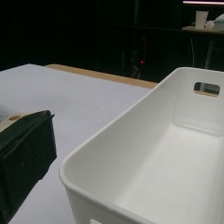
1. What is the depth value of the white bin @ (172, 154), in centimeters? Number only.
27.4
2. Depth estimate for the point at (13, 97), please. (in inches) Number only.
18.3
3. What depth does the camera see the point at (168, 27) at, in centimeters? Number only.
164.0
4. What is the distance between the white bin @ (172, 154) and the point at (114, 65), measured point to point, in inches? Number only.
59.0
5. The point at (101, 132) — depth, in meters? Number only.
0.163
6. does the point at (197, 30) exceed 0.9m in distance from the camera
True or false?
True.
